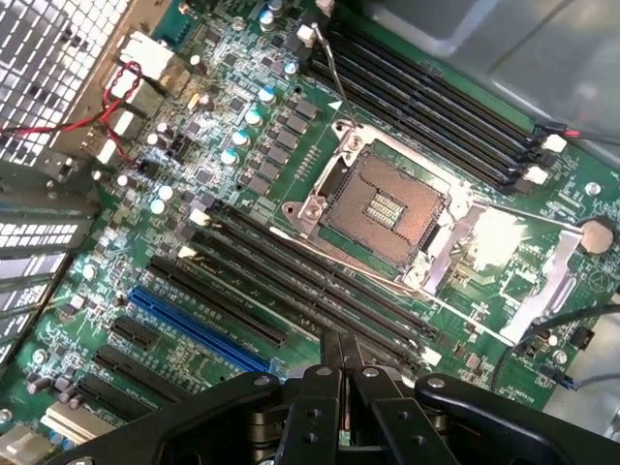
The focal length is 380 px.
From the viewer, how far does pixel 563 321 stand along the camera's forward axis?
0.20 m

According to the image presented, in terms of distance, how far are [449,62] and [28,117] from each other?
21.6 centimetres

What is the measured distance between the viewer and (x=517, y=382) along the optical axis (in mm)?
222

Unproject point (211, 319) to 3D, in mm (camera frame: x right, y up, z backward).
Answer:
(-58, -49, -225)

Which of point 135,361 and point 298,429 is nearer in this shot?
point 298,429

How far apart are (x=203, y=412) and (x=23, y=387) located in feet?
0.68

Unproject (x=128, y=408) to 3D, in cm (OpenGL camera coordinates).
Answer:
(-10.5, -10.0, -22.0)

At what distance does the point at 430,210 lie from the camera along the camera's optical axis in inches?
8.70

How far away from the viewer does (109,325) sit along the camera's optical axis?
0.739ft

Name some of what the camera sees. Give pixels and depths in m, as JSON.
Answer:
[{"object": "open processor socket", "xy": [383, 203], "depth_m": 0.223}]

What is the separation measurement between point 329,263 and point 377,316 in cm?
4.1

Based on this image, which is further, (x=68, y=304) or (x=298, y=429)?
(x=68, y=304)

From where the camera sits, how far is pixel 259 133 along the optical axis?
0.730ft

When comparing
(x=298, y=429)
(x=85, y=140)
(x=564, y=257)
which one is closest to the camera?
(x=298, y=429)

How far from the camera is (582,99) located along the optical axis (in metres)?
0.19

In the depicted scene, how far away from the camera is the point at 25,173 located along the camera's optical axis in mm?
183

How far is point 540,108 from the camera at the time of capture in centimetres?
21.2

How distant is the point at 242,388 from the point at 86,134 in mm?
177
